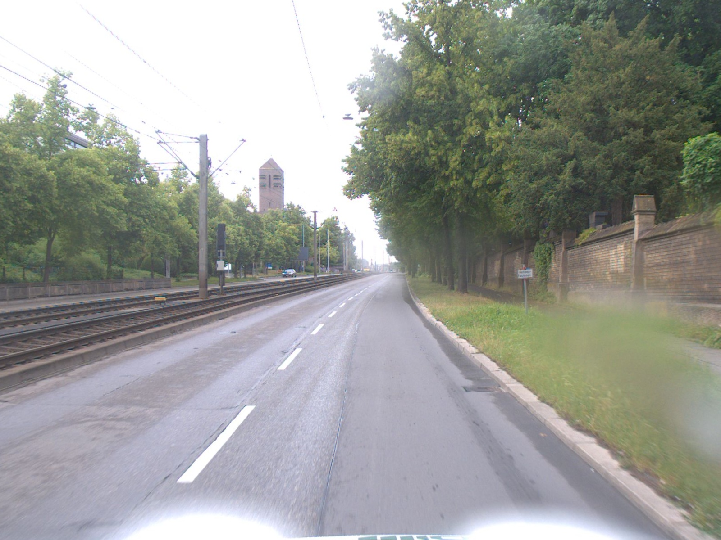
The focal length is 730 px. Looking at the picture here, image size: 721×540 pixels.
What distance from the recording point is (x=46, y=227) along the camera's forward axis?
4339 cm

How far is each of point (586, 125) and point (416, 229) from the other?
33574mm

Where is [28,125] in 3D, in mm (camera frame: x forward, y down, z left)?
(42838, -8026, 19321)

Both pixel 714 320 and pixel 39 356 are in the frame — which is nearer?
pixel 39 356

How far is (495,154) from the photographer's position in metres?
30.3

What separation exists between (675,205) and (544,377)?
63.9 ft

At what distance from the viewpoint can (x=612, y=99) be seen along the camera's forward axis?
26.1 metres

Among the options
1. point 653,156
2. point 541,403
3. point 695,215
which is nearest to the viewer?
point 541,403

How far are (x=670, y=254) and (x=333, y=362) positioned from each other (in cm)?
946

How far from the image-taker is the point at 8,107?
4312 cm

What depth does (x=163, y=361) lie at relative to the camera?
12.0 metres

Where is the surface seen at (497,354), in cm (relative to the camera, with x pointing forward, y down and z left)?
(1164, 130, -220)

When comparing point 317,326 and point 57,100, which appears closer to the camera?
point 317,326

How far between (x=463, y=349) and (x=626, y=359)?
4.63 meters

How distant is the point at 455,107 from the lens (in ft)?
110

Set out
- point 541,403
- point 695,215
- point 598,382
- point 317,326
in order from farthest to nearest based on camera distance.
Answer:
point 317,326 → point 695,215 → point 541,403 → point 598,382

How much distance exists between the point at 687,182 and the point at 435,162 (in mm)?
17622

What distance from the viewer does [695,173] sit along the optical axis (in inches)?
579

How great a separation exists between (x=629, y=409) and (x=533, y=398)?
1977 millimetres

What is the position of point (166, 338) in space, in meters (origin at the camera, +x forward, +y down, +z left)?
(15.50, 1.38, 4.10)

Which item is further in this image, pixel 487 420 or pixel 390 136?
pixel 390 136

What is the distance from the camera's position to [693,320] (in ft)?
49.3

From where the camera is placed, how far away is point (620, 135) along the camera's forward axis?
27.9 meters
